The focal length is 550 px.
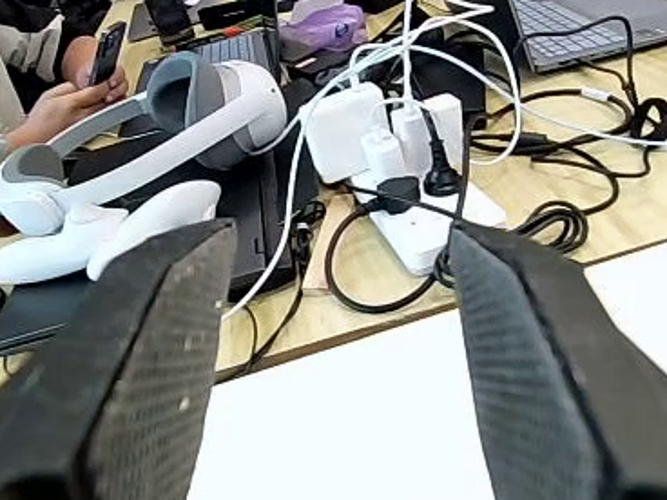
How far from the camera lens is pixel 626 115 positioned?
1.614 ft

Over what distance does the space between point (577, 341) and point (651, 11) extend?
2.357 feet

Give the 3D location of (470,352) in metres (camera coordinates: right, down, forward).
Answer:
(0.022, 0.016, 0.089)

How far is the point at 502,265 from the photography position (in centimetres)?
7.5

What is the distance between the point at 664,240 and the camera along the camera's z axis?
1.225 feet

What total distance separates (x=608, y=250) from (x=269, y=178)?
0.283 m

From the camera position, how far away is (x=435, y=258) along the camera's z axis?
39.4 cm

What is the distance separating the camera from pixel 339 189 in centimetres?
50.0

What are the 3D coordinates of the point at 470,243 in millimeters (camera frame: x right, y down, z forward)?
(21, -1, 86)

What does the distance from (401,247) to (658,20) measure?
447mm

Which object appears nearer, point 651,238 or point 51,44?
point 651,238

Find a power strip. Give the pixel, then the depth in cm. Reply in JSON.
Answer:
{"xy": [428, 218], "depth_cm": 41.0}

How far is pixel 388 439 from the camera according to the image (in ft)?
1.022

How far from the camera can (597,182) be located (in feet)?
1.438

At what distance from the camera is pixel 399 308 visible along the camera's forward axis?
0.380 m

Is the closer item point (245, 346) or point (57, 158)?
point (245, 346)

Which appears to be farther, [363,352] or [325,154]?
[325,154]

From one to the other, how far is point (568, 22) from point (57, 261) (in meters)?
0.611
